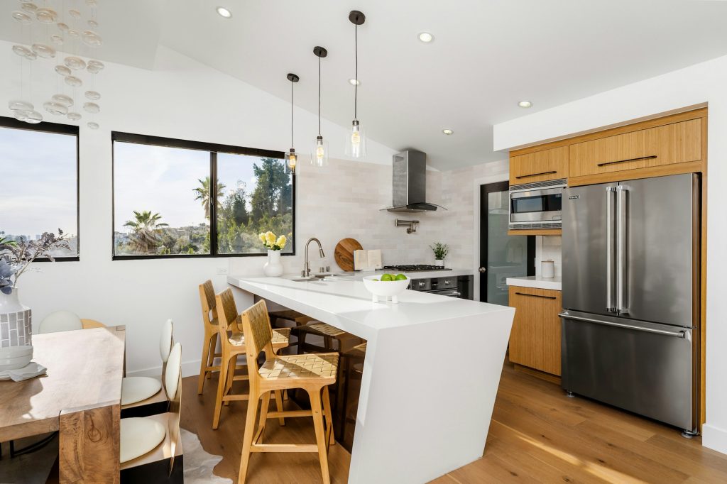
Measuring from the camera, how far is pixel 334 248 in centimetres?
455

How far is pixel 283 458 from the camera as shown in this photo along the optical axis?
2.24 m

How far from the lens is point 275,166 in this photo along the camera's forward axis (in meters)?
4.27

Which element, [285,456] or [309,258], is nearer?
[285,456]

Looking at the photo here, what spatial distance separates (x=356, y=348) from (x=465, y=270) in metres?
2.74

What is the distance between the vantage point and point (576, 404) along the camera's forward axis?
3.03 m

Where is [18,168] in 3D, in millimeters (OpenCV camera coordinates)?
(-2695, -573, 3102)

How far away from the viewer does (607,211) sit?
2.88 metres

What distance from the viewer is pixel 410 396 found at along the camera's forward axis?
185cm

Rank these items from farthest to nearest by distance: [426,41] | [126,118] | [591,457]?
1. [126,118]
2. [426,41]
3. [591,457]

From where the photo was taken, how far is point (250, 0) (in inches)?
110

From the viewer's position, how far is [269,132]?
4184 mm

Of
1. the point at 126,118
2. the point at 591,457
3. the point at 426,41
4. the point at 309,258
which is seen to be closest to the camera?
the point at 591,457

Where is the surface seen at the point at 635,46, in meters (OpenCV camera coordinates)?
(1.67, -1.20, 2.44)

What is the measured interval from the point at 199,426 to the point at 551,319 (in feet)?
9.33

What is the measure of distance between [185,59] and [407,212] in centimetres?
297

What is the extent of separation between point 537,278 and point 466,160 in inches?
68.4

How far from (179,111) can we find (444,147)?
280 cm

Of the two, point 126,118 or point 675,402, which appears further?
point 126,118

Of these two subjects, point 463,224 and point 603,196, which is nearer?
point 603,196

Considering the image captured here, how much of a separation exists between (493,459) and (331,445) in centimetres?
93

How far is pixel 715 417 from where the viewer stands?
2373 millimetres

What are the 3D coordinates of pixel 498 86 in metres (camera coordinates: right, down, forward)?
(1.07, -1.24, 3.17)
